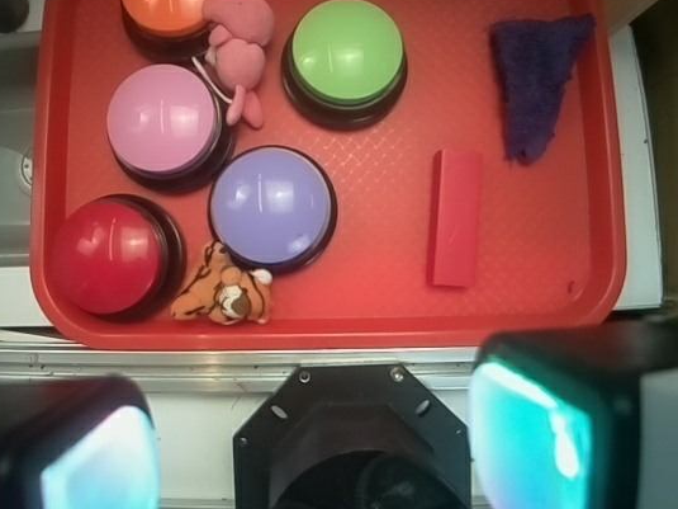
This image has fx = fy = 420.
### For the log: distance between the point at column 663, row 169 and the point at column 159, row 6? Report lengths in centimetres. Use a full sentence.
The straight-line distance between the point at column 663, row 169 and the point at column 159, row 6 is 38.3 cm.

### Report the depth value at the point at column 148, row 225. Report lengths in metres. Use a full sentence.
Looking through the camera, the point at column 148, row 225 is about 0.253 m away.

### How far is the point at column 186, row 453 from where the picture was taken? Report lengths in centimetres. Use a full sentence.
The point at column 186, row 453 sits 27.8 cm from the camera.

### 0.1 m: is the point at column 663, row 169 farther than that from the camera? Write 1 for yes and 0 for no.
1

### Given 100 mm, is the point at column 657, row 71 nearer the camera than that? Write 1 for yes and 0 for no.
0

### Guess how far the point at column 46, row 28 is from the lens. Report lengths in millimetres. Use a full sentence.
From the viewpoint of this photo, the point at column 46, row 28 is 270 mm away.

